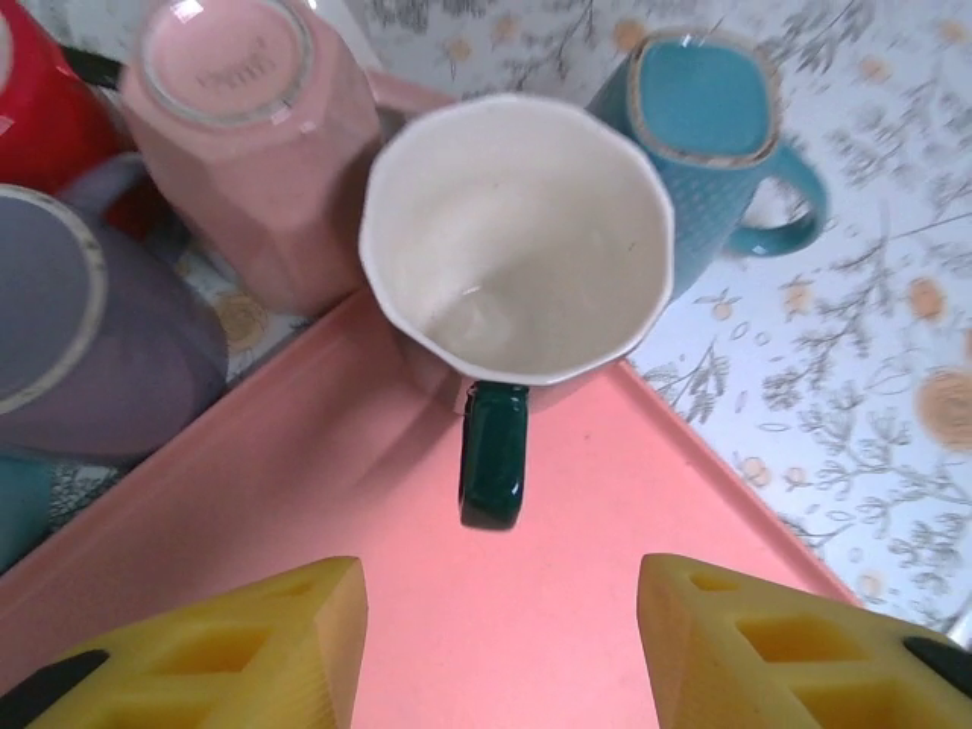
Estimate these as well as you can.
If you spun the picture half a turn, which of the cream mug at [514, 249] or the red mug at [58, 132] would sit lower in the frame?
the red mug
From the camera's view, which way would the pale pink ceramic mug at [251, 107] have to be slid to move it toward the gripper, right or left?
right
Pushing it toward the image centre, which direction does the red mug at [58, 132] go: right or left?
right
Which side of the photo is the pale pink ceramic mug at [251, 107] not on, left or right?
right
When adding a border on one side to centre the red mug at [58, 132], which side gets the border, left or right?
left
